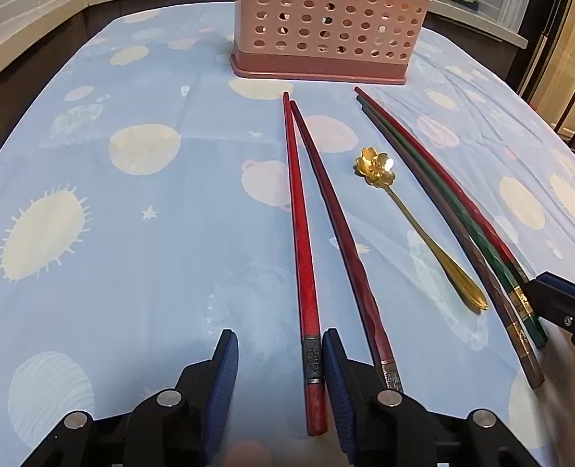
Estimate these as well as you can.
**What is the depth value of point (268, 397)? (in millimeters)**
Close to 111 mm.

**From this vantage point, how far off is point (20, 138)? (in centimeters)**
That's 19.5 cm.

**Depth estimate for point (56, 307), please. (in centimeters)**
12.0 cm or so.

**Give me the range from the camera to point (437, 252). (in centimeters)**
It's about 16.5 cm away.

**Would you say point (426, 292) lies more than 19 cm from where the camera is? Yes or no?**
no

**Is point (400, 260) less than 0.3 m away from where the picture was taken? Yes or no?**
yes

